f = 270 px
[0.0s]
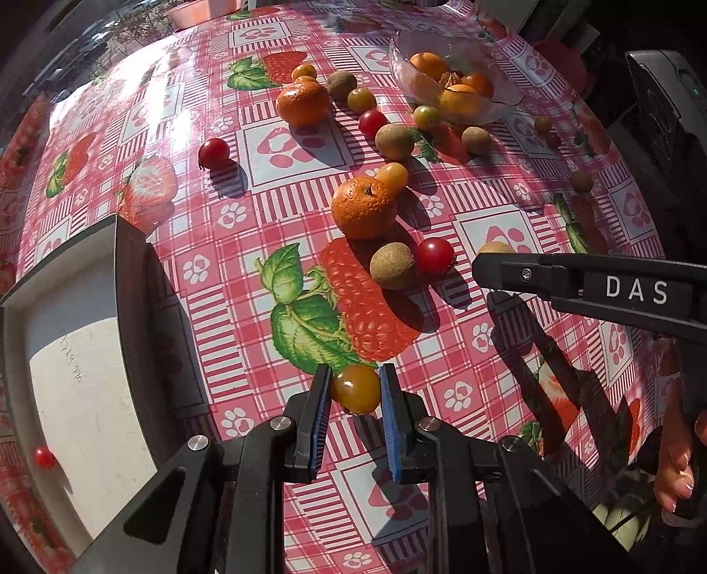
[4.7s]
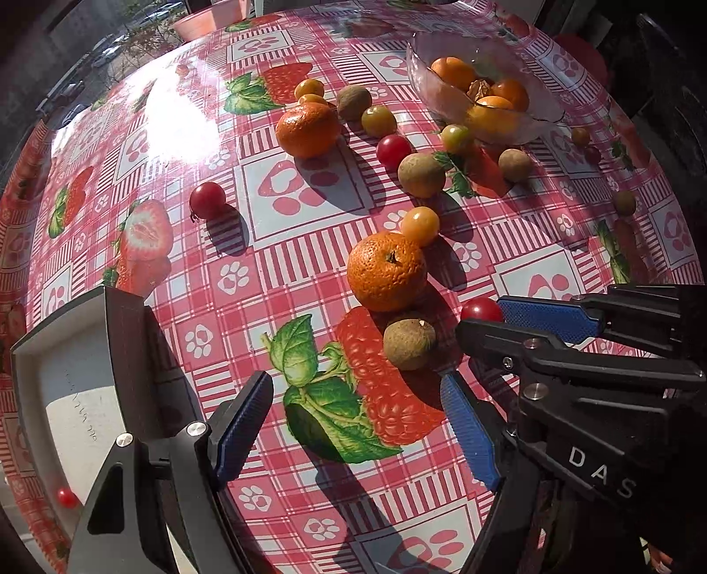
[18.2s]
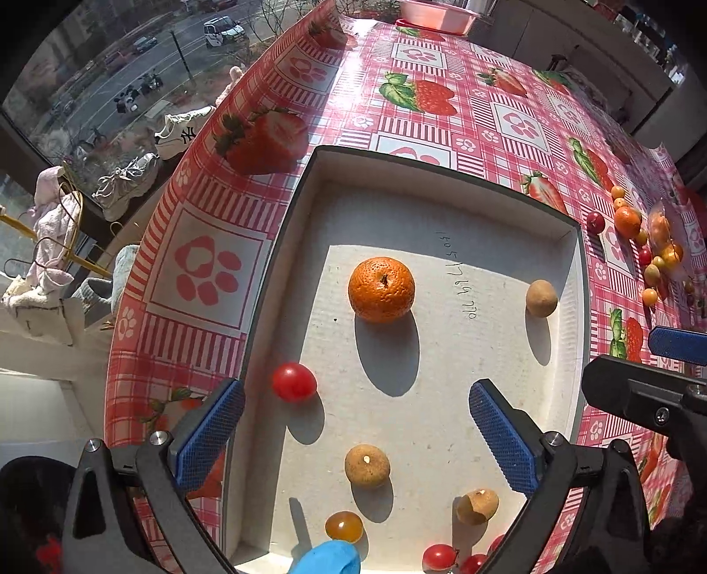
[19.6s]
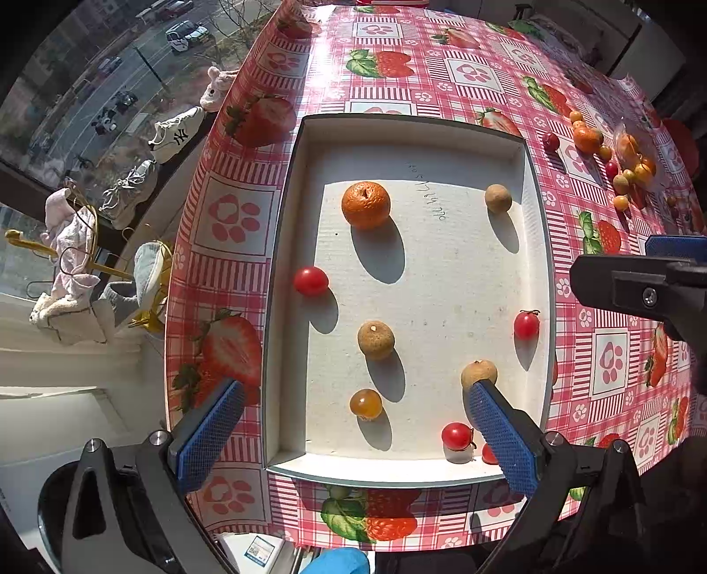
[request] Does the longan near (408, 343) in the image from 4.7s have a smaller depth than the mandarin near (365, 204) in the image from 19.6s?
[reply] Yes
